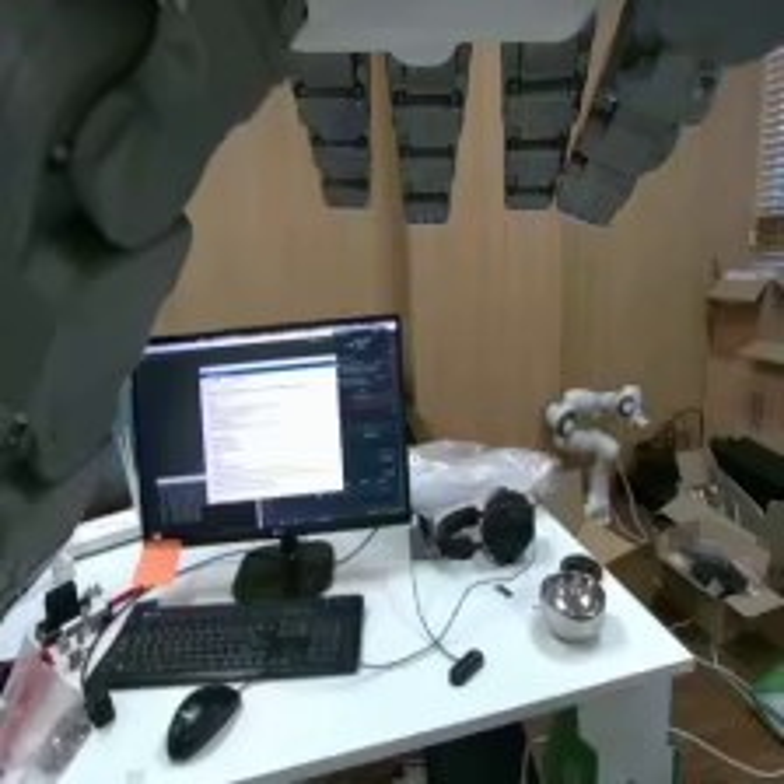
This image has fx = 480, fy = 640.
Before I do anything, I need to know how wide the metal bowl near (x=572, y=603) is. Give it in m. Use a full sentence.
The span of the metal bowl near (x=572, y=603) from edge to edge is 0.101 m.
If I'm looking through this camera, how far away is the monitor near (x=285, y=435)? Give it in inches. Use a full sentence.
The z-distance from the camera to the monitor near (x=285, y=435) is 38.8 in.
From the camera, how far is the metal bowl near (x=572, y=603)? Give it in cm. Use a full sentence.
Measured from the camera, the metal bowl near (x=572, y=603) is 81.8 cm away.
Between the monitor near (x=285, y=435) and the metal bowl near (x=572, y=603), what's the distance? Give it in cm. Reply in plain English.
Straight-line distance, the monitor near (x=285, y=435) to the metal bowl near (x=572, y=603): 59.2 cm.
